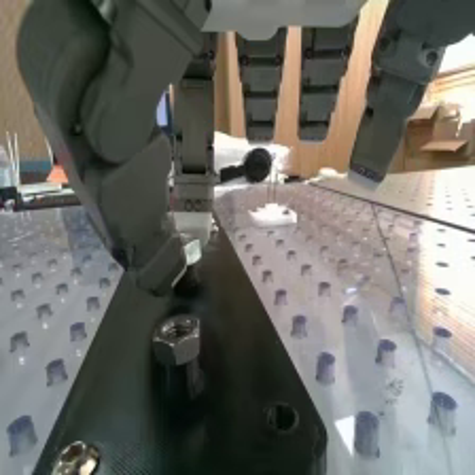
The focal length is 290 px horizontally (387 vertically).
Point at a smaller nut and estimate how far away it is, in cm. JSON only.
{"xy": [174, 342], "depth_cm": 8.0}
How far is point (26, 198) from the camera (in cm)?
106.5
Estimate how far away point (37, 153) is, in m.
2.516
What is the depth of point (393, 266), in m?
0.175
